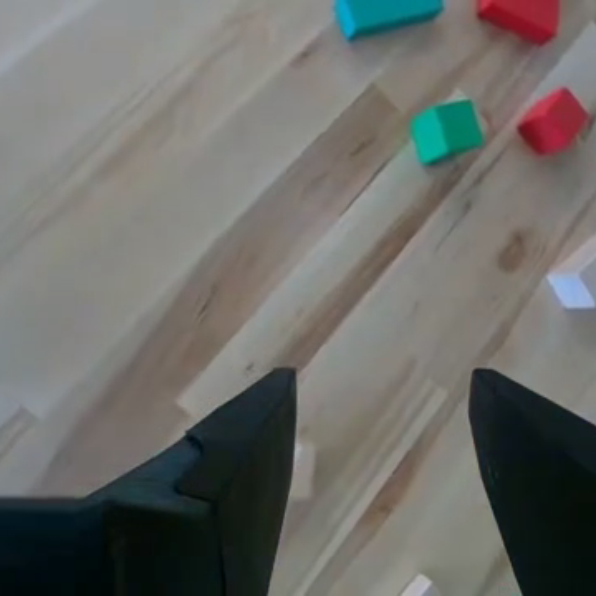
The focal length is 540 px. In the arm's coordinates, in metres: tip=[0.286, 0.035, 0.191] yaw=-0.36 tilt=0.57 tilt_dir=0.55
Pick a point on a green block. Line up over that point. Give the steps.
Green block: pixel (447, 133)
Where the gripper would land: (224, 370)
Gap right in the image: about 0.129 m
Gap up in the image: about 0.145 m
Image right, in the arm's axes = (cos(yaw), sin(yaw)) = (cos(-0.36), sin(-0.36)) = (0.936, -0.352)
Image up, in the arm's axes = (-sin(yaw), cos(yaw)) = (0.352, 0.936)
Move = gap right * image right + gap up * image up = 0.129 * (0.936, -0.352) + 0.145 * (0.352, 0.936) = (0.172, 0.090) m
New position = tip + move = (0.286, 0.035) + (0.172, 0.090) = (0.458, 0.125) m
Length of the move = sqrt(0.172^2 + 0.090^2) = 0.194 m
Lined up before moving (within 0.02 m)? 0.194 >= 0.02, so no
